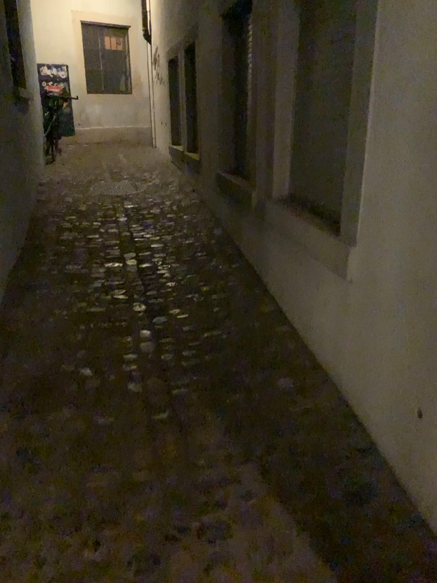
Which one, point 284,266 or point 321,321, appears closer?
point 321,321

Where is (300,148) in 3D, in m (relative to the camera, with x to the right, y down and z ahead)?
(0.44, -0.73, 2.56)

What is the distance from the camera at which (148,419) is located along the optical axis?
1.95 meters

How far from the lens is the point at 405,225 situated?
1464 mm

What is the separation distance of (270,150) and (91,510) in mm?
2186

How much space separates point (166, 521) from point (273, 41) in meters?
2.44

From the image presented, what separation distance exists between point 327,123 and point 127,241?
2162 mm

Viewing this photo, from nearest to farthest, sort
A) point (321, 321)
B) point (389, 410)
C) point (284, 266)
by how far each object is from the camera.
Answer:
1. point (389, 410)
2. point (321, 321)
3. point (284, 266)

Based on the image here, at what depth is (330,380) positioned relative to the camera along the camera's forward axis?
83.7 inches

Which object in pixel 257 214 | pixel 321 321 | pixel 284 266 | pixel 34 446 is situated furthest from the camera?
pixel 257 214

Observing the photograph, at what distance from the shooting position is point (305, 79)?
2.44m

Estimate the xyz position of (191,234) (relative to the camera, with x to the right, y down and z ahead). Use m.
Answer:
(-0.22, -0.43, 4.07)

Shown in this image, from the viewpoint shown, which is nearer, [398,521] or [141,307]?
[398,521]

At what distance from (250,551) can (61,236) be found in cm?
315

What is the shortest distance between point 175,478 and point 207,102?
334 centimetres

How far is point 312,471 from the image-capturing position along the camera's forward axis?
167 centimetres

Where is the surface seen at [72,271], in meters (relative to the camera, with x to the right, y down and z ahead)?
(-0.99, -0.10, 3.31)

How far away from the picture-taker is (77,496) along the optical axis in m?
1.58

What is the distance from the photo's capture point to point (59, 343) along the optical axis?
244 cm

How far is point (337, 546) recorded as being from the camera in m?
1.41

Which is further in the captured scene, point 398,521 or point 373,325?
point 373,325

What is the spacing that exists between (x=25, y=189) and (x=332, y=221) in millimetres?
2633

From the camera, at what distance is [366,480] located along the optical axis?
163 cm
